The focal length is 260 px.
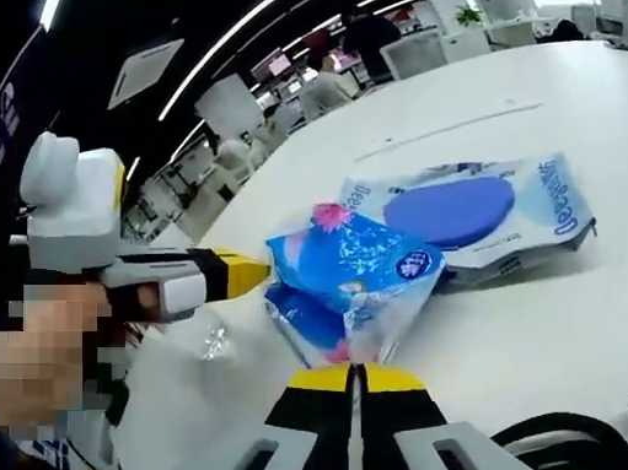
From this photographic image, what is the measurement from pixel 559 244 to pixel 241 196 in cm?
70.5

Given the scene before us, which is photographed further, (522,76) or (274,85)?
(274,85)

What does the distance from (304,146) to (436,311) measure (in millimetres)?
642

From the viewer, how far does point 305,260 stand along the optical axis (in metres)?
0.193

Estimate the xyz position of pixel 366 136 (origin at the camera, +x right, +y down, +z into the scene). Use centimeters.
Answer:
(9.2, -18.1, 44.5)

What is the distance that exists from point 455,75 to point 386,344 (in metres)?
0.667

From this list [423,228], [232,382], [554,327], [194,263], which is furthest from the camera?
[232,382]

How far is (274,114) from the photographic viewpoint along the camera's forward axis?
3007 millimetres

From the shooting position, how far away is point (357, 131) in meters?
0.507

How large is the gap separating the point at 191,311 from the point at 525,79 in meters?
0.572

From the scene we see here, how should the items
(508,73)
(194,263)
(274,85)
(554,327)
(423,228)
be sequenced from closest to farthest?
(554,327) < (194,263) < (423,228) < (508,73) < (274,85)

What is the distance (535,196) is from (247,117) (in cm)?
577.1

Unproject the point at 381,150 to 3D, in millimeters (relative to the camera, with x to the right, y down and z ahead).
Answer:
(96, -126, 359)

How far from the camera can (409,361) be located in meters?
0.123

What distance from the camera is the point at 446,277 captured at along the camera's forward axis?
14.2 cm

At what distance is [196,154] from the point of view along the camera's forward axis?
485.0cm

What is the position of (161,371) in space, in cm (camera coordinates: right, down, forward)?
(-23.3, 19.1, 29.5)

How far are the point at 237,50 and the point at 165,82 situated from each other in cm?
179.6

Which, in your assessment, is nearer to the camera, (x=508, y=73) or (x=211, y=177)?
(x=508, y=73)

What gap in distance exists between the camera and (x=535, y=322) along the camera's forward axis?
0.090 metres

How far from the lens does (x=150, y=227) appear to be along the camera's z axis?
4.603 m

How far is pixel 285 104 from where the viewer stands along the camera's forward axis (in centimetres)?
289.6

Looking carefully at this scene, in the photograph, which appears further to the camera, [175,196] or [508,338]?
[175,196]
